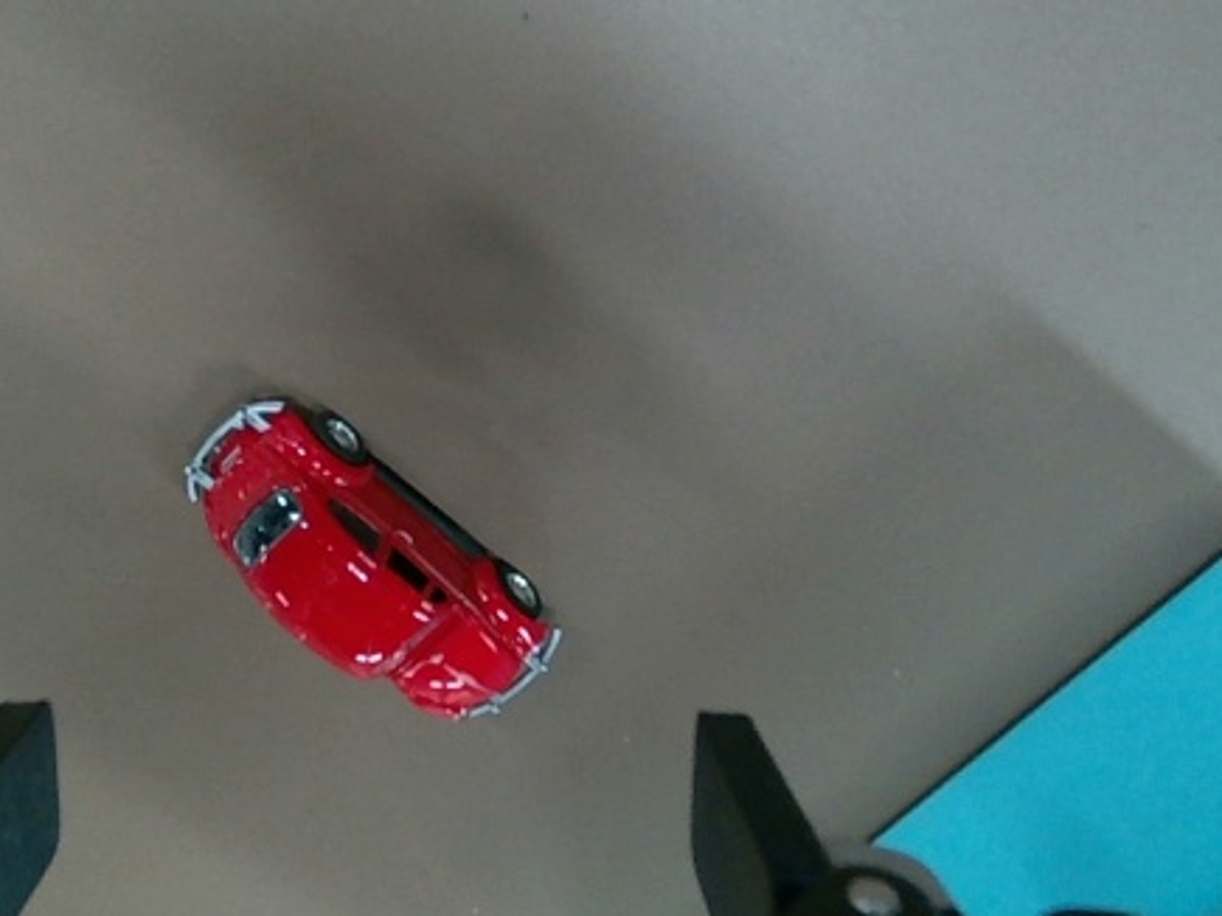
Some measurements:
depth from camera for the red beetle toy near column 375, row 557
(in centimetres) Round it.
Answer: Approx. 28 cm
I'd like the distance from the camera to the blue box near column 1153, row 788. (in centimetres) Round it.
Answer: Approx. 27 cm
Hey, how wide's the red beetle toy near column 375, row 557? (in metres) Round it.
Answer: Approx. 0.05 m
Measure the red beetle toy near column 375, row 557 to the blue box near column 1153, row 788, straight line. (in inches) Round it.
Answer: Approx. 8 in
